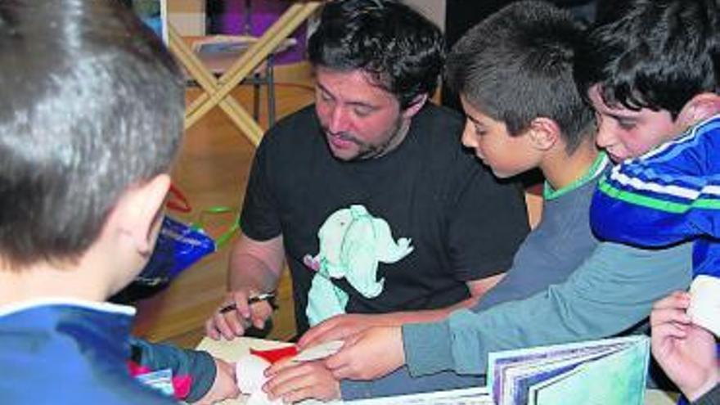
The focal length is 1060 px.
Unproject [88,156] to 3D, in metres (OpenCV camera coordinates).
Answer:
(-0.19, -0.03, 0.73)

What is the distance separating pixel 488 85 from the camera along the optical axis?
1.50 meters

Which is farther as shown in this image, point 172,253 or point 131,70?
point 172,253

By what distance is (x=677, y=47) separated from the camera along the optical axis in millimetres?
1297

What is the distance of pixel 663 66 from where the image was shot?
50.9 inches

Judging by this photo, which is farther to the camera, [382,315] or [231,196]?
[231,196]

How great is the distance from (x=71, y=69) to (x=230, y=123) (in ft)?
13.2

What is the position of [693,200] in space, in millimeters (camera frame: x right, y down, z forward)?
(344, -3, 1091)

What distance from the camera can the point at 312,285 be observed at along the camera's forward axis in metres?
1.78

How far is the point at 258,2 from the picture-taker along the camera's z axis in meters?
4.74

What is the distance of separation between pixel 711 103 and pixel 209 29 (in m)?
3.80

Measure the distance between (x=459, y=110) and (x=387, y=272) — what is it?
576 mm

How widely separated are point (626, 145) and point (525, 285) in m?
0.24

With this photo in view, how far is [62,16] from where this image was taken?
751mm

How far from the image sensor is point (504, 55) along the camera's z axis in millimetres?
1501

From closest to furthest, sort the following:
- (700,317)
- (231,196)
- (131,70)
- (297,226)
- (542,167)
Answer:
(131,70) → (700,317) → (542,167) → (297,226) → (231,196)

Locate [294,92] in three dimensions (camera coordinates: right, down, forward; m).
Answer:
(-0.33, -0.54, 5.23)

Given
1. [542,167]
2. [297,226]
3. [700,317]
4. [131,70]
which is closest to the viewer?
[131,70]

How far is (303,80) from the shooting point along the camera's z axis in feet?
17.8

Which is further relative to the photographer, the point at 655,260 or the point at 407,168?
the point at 407,168

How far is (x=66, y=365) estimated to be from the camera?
70cm

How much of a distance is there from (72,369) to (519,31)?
0.97m

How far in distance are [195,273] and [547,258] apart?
1828mm
